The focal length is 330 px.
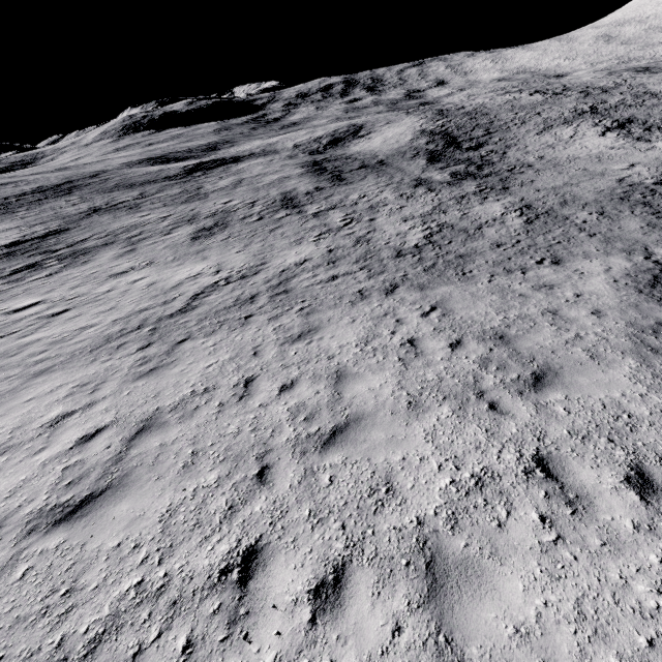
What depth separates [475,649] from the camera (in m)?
2.98

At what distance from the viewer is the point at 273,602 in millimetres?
3551

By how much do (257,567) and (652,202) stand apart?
86.3 feet

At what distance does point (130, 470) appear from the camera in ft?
18.7

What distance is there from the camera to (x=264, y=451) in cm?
566

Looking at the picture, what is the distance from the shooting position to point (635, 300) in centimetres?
927

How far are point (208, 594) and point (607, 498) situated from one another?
490 centimetres

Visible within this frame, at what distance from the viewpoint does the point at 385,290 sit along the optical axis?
11984 millimetres

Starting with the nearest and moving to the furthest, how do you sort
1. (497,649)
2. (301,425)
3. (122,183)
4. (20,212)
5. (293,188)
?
(497,649) → (301,425) → (293,188) → (20,212) → (122,183)

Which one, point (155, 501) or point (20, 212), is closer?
point (155, 501)

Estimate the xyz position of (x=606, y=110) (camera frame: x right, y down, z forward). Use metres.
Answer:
(35.68, -28.58, 42.84)

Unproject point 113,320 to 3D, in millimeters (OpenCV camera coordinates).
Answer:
(-8557, -427, 13008)

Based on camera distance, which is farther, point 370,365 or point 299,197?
point 299,197

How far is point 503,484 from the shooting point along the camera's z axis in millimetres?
4434

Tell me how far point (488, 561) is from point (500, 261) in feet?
40.2

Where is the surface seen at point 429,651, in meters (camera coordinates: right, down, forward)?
(0.90, 2.91, 3.01)

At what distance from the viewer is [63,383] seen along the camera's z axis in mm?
9031

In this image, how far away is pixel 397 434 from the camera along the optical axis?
5574mm

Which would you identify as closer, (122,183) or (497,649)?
(497,649)

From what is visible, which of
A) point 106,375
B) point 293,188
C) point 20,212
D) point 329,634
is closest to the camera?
point 329,634

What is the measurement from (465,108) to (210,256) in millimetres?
61803

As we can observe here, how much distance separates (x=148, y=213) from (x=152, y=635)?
3540cm

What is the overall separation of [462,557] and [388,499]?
3.56ft
